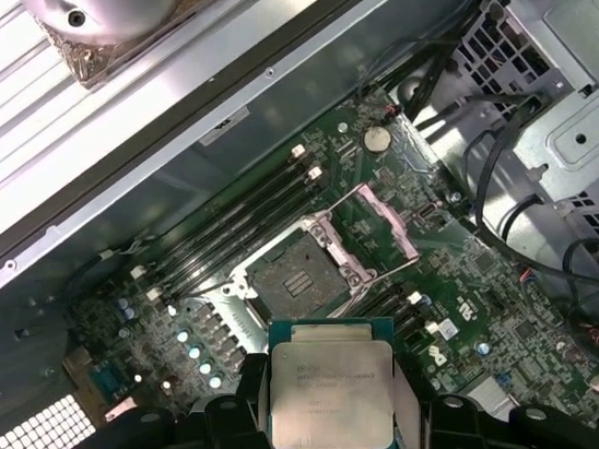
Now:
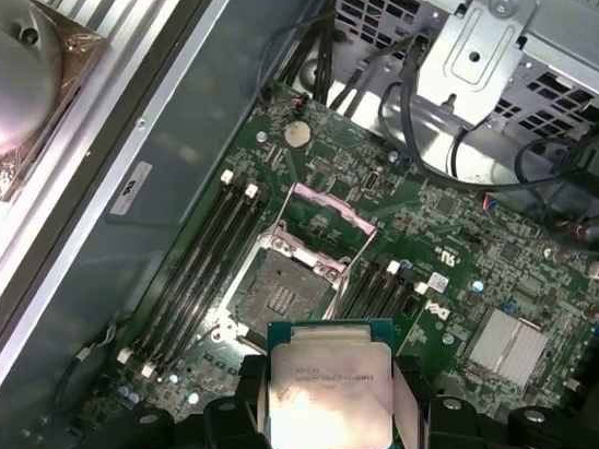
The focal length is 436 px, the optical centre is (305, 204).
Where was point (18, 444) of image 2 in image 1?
[22, 308]
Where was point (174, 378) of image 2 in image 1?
[172, 311]
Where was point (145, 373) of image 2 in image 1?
[150, 296]
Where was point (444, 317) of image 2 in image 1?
[439, 363]
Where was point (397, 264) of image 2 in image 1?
[418, 297]
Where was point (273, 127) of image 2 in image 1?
[357, 124]
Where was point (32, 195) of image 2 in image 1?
[111, 92]
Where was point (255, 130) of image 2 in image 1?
[339, 119]
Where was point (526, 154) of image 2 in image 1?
[579, 247]
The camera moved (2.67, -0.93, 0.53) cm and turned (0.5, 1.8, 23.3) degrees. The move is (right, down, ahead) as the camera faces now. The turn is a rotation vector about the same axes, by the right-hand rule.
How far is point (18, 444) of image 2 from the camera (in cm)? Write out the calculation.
In image 1: (22, 308)
Lens distortion: small
Without the rotation = (22, 308) rotated by (-0.5, -1.8, -23.3) degrees = (69, 423)
Disparity in x = 69 - 18 = 51 px
Pixels from centre = 69 - 305 = -236 px
Depth = (focal length * move right - pixels from centre * move ahead) / disparity = (436 * 2.67 - (-236) * 0.53) / 51 = (1164.12 - (-125.08)) / 51 = 1289.2 / 51 = 25.3 cm
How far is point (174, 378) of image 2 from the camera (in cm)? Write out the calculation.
In image 1: (172, 311)
Lens distortion: small
Without the rotation = (172, 311) rotated by (-0.5, -1.8, -23.3) degrees = (212, 363)
Disparity in x = 212 - 174 = 38 px
Pixels from centre = 212 - 305 = -93 px
Depth = (focal length * move right - pixels from centre * move ahead) / disparity = (436 * 2.67 - (-93) * 0.53) / 38 = (1164.12 - (-49.29)) / 38 = 1213.41 / 38 = 31.9 cm
